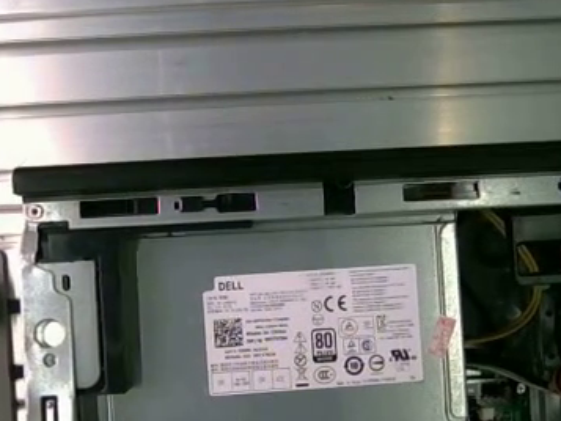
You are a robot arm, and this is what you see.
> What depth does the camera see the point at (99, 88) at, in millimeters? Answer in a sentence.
The camera is separated from the point at (99, 88) by 386 millimeters.
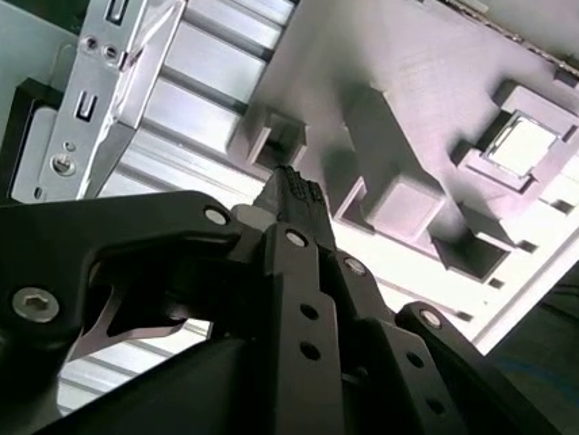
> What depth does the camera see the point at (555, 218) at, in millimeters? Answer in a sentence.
The camera is separated from the point at (555, 218) by 423 millimeters.
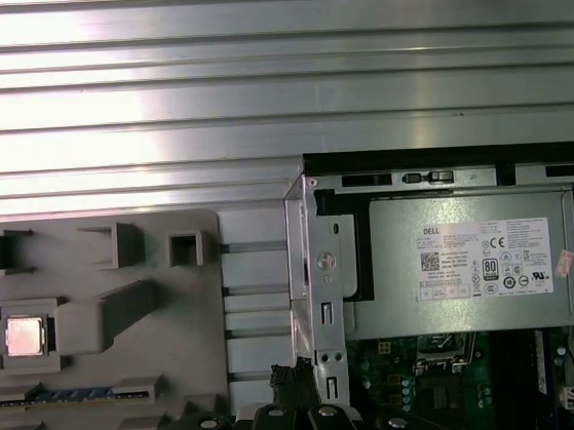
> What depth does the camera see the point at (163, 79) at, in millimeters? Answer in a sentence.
The camera is separated from the point at (163, 79) by 385 millimeters.
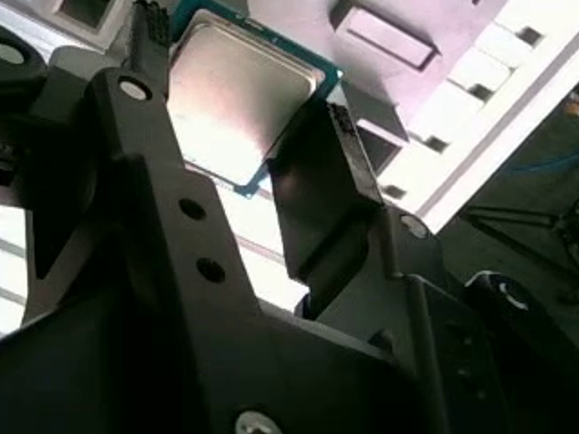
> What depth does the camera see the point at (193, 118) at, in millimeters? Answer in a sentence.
The camera is separated from the point at (193, 118) by 148 millimeters.
